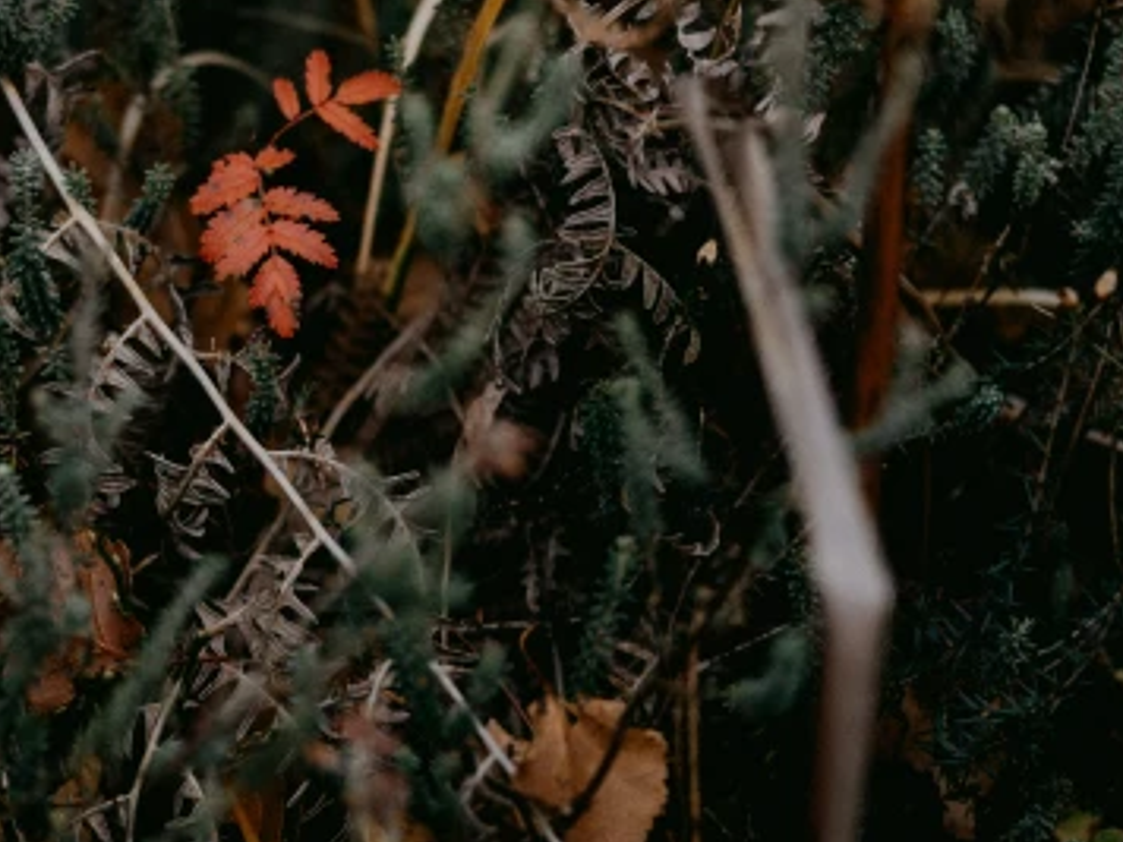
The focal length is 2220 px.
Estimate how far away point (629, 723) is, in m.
0.467
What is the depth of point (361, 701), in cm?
46.3
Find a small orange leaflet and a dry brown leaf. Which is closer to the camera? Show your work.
Small orange leaflet: pixel (282, 216), depth: about 54.9 cm
Dry brown leaf: pixel (585, 764), depth: about 46.0 cm
Compare the depths: 46.0 < 54.9
Closer: dry brown leaf
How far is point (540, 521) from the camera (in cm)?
49.2
